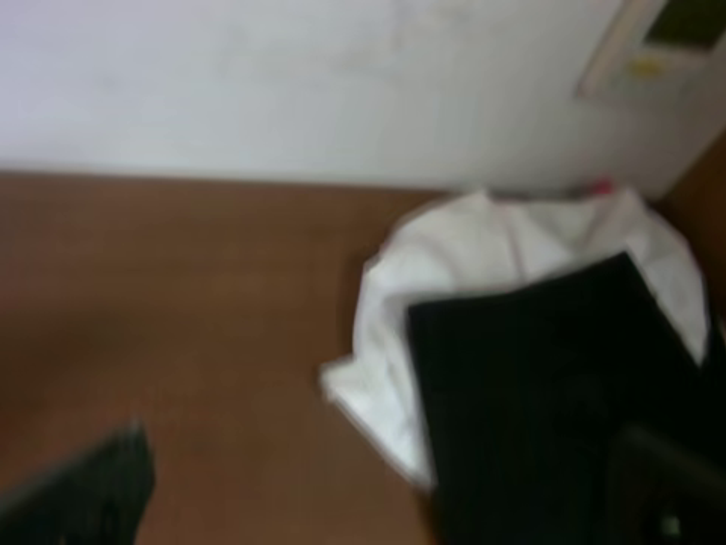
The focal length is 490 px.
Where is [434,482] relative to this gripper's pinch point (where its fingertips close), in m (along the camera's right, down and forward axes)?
(0.048, 0.114, 0.251)

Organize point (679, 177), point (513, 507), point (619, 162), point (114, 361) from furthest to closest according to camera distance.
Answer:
1. point (679, 177)
2. point (619, 162)
3. point (114, 361)
4. point (513, 507)

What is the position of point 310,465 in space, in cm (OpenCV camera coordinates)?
(-3.6, 13.5, 34.6)

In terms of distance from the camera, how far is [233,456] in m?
0.341

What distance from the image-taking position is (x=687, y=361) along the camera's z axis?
41.9cm

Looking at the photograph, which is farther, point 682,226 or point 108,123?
point 682,226

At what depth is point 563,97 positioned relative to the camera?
0.472 metres

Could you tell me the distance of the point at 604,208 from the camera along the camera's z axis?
52.2cm

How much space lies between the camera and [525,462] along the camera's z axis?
35.8cm

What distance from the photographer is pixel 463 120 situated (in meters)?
0.477

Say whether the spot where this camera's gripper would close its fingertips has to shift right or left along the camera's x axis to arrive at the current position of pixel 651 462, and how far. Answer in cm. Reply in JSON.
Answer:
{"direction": "right", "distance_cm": 4.5}

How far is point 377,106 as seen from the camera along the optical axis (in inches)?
17.75

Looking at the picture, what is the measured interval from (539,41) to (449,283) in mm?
225

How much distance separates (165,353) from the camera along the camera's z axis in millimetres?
379

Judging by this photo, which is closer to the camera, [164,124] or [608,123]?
[164,124]

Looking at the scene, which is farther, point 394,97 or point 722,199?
point 722,199

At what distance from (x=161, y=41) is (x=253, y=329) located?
23.3 cm

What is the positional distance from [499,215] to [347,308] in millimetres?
185

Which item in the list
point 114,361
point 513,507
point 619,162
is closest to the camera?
point 513,507

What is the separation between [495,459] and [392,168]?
301 millimetres

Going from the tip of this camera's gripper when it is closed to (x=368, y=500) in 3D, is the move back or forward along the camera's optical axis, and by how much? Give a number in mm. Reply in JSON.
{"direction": "forward", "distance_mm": 243}

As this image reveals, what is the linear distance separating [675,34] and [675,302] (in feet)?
0.798

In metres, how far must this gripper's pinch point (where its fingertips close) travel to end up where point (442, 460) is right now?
0.280

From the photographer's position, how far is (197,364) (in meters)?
0.378

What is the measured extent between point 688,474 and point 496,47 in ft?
1.375

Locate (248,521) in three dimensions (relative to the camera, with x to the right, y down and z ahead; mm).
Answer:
(-73, 160, 317)

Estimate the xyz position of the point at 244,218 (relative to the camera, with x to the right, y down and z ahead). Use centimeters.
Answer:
(-11.4, -5.2, 48.0)
